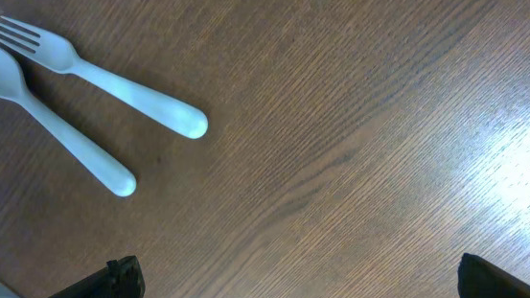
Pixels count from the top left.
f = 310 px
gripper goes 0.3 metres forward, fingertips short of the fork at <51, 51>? no
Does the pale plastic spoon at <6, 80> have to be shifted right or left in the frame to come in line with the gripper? right
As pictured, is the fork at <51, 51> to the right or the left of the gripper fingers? left
